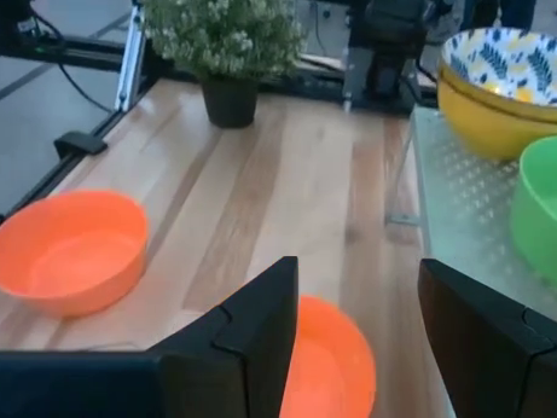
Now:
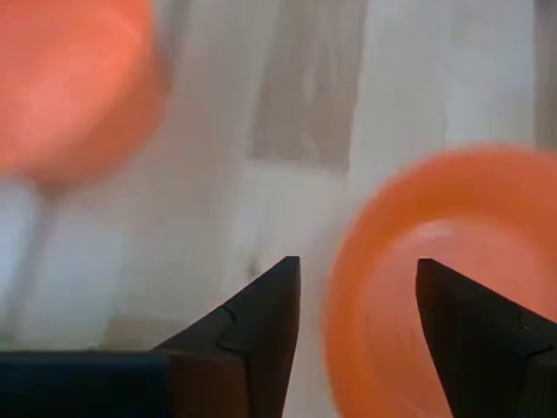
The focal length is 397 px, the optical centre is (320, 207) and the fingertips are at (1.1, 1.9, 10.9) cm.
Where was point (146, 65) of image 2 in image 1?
[137, 261]
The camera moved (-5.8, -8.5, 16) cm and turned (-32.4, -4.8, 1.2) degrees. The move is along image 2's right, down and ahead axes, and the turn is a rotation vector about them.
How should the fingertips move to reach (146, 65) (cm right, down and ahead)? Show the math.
In image 1: (137, 261)
Lens distortion: small
Corrected for the turn = (137, 261) rotated by (32.4, 4.8, -1.2) degrees = (162, 31)
Disparity in y = 31 - 65 = -34 px
Pixels from centre = 31 - 207 = -176 px
Depth = (focal length * move down - pixels from centre * move ahead) / disparity = (397 * (-8.5) - (-176) * 16) / (-34) = (-3374.5 - (-2816)) / (-34) = -558.5 / (-34) = 16.4 cm
Right of the camera = (x - centre x) * depth / focal length = (146 - 320) * 16.4 / 397 = -7.2 cm
Down from the camera = (y - centre y) * depth / focal length = (65 - 207) * 16.4 / 397 = -5.9 cm
From the fingertips = (right, down, depth) - fingertips = (-7.2, -5.9, 16.4) - (1.1, 1.9, 10.9) = (-8.3, -7.8, 5.5) cm
If I closed now, would that point be between the fingertips? no
